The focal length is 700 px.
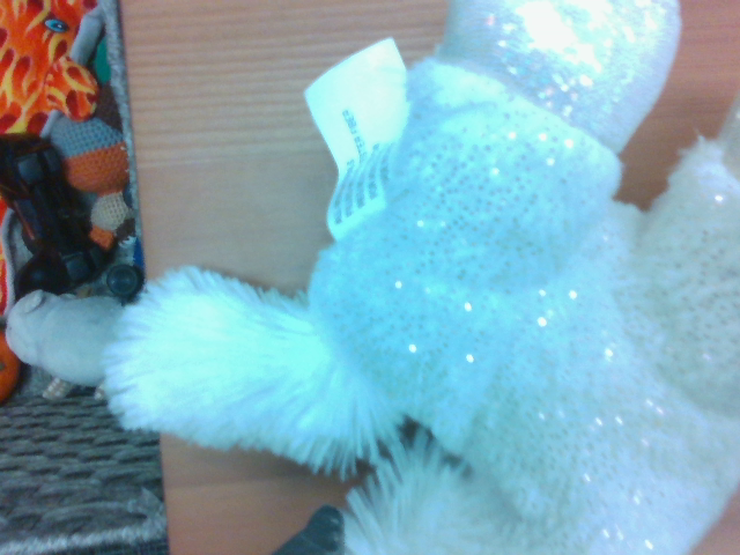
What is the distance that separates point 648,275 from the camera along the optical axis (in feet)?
0.43

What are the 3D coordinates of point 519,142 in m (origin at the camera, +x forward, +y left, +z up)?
(0.121, -0.025, 0.022)

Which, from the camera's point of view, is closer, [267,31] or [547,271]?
[547,271]

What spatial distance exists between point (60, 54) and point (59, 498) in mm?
389

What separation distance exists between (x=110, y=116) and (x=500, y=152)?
533 mm

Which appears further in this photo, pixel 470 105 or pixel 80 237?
pixel 80 237

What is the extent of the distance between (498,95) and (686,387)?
6.4 centimetres

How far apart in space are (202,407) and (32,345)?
48.9cm

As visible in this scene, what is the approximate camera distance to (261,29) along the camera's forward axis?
0.643 ft

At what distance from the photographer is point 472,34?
0.12 meters

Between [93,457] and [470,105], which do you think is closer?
[470,105]

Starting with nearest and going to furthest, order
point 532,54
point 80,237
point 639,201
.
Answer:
point 532,54 < point 639,201 < point 80,237

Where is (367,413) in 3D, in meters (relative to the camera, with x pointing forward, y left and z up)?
(0.160, 0.001, -0.033)

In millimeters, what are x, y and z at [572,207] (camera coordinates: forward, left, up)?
(124, -35, 11)

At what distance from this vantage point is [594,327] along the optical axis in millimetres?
131

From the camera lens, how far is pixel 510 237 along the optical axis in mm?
126

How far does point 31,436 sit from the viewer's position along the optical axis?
497 millimetres

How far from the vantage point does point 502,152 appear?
0.400ft

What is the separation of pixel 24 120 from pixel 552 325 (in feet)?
1.90

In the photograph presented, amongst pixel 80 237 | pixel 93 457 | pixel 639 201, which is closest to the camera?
pixel 639 201

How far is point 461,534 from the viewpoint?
0.492ft

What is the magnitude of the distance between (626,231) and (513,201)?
26 millimetres

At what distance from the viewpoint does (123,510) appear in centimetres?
33.7
